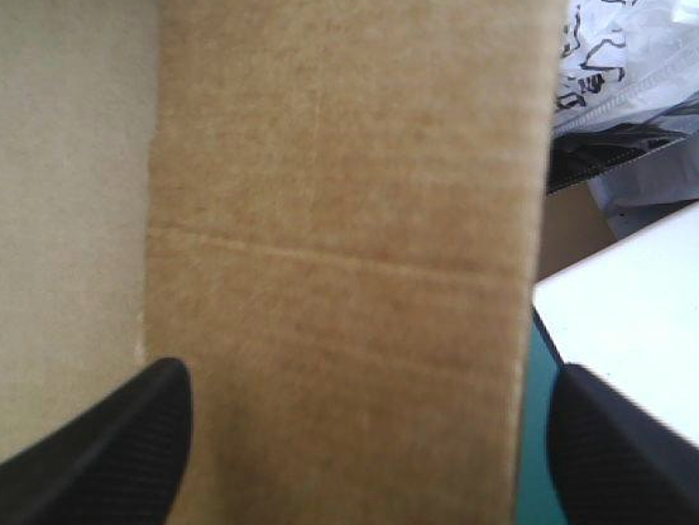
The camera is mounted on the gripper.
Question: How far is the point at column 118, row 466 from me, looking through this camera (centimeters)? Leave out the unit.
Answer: 9.2

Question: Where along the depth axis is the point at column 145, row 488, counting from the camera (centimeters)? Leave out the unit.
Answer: 10.2

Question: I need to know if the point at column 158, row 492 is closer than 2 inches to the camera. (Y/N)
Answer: N

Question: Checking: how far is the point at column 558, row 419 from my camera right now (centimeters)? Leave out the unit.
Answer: 11.6

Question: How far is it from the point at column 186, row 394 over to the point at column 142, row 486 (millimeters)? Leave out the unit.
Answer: 21

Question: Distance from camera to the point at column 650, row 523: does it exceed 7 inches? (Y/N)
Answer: N

